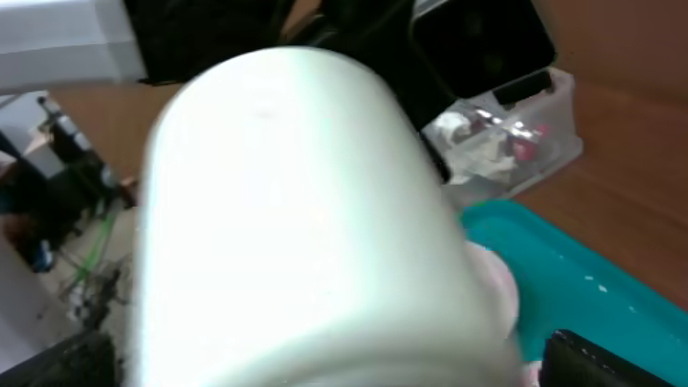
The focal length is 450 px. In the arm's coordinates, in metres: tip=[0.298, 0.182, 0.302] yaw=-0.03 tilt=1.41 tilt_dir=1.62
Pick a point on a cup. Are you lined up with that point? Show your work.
Cup: pixel (302, 218)
Going straight down, the gripper lands at: (326, 352)
Offset right in the picture ≈ 0.013 m, after correcting for the viewing angle (in raw pixels, the point is left of the landing spot)
Offset up in the picture ≈ -0.004 m
Picture right, in the arm's axes = (cos(yaw), sin(yaw)) = (cos(-0.03), sin(-0.03)) = (1.000, -0.030)
Picture up, in the arm's axes = (-sin(yaw), cos(yaw)) = (0.030, 1.000)
Move = offset right × picture right + offset up × picture up = 0.013 × (1.000, -0.030) + (-0.004) × (0.030, 1.000) = (0.013, -0.004) m
New position = tip + move = (0.298, 0.182) + (0.013, -0.004) = (0.311, 0.178) m
Distance to move = √(0.013² + (-0.004)²) = 0.014 m
Lined up (within 0.02 m)? 0.014 < 0.02, so yes
